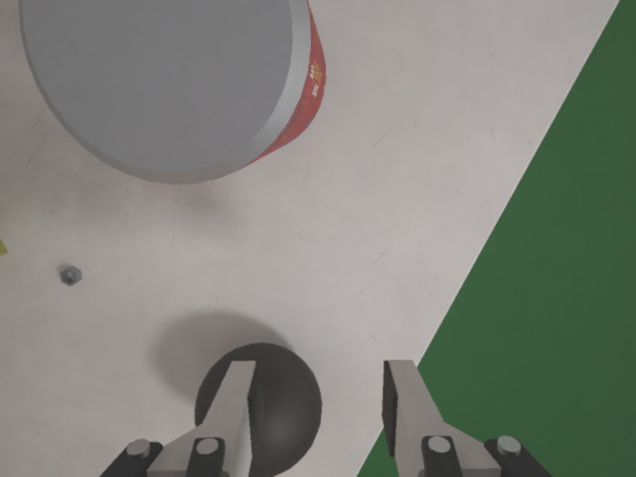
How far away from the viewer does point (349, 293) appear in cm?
23.6

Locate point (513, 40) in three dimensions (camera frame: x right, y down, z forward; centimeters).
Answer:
(9.1, -9.3, 19.4)

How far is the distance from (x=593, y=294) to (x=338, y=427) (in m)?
1.216

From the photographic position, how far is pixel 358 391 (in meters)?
0.254

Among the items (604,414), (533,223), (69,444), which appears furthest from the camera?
(604,414)

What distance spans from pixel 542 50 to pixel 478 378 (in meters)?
1.278

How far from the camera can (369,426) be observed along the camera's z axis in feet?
0.856

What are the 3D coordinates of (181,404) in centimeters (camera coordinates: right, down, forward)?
(-8.7, 10.6, 26.4)

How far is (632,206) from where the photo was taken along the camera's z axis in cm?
111.7

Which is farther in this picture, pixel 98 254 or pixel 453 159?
pixel 98 254

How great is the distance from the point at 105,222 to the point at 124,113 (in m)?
0.145

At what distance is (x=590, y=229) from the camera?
1140 mm

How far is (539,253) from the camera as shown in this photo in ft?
3.834

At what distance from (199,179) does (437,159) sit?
138mm

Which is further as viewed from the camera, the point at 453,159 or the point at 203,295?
the point at 203,295

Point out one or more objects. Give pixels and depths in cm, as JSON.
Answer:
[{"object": "can", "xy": [177, 79], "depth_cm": 10.3}, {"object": "ball", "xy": [281, 404], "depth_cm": 19.3}, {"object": "nut", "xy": [68, 279], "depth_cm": 24.0}]

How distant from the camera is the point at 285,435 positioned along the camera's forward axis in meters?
0.192

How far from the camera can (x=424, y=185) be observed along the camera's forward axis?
0.216 metres
